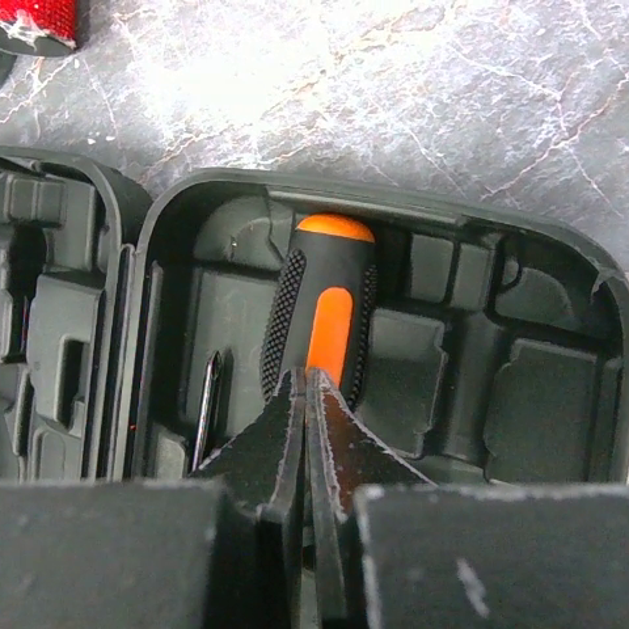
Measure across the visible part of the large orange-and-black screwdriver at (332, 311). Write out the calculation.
Actual size ≈ 2.7 cm
Opposite edges: (273, 302), (370, 317)
Size in the image = sqrt((370 - 273)^2 + (317 - 302)^2) = 98 px
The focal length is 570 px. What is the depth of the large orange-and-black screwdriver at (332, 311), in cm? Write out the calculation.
Distance = focal length * actual size / size in the image = 570 * 2.7 / 98 = 15.7 cm
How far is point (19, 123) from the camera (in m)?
0.25
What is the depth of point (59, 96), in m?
0.23
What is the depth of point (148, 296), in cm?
17.8
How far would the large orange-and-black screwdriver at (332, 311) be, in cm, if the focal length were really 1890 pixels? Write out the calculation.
Distance = focal length * actual size / size in the image = 1890 * 2.7 / 98 = 52.1 cm
